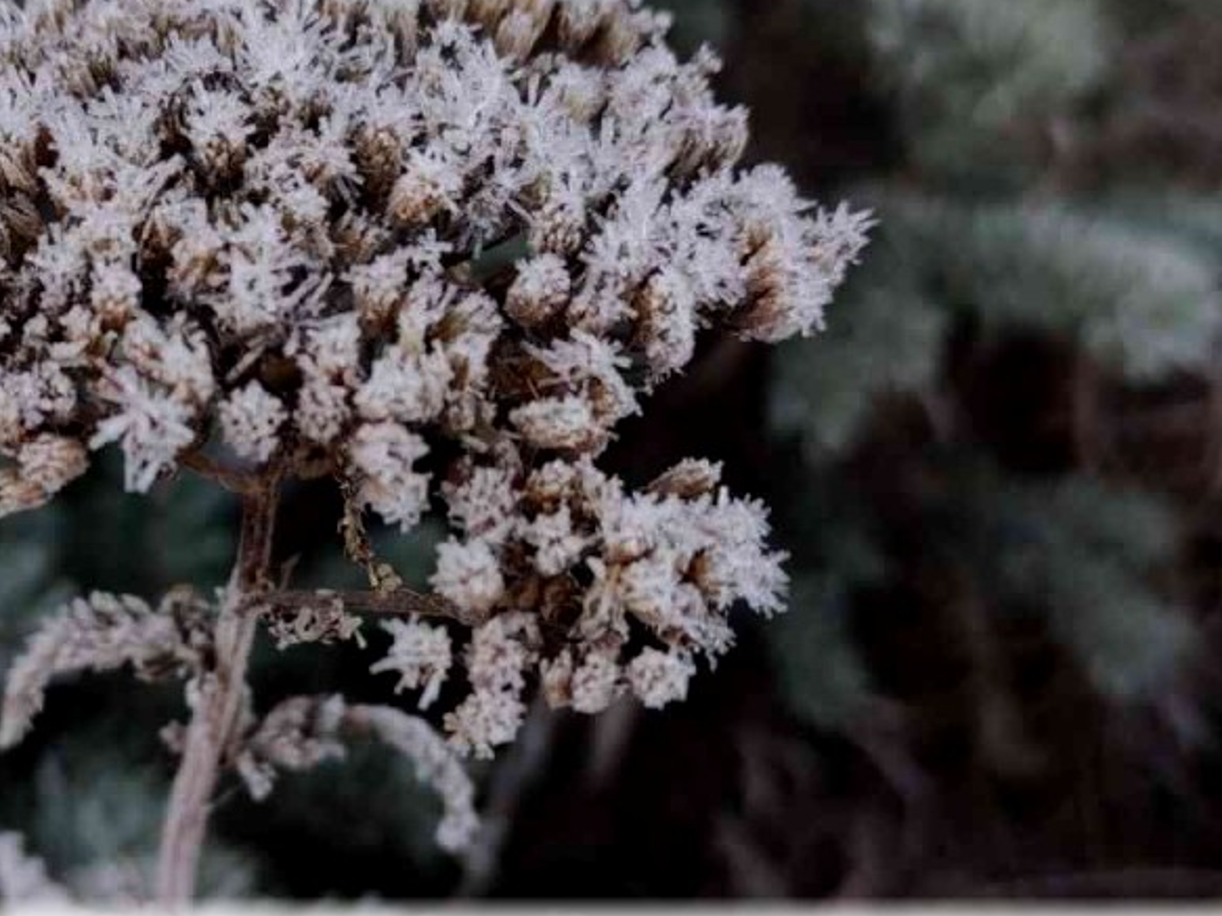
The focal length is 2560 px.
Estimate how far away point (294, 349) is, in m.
0.15
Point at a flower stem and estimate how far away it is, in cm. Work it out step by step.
Position in the image: (216, 709)
Endpoints: (166, 910), (271, 476)
Size in pixels = √((271 − 166)² + (910 − 476)²) = 447 px
True size ≈ 3.0 cm
Distance from the camera = focal length × true size ÷ size in pixels = 2560 × 3.0 ÷ 447 = 17.2 cm
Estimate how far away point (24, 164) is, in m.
0.16
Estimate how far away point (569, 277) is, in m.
0.16
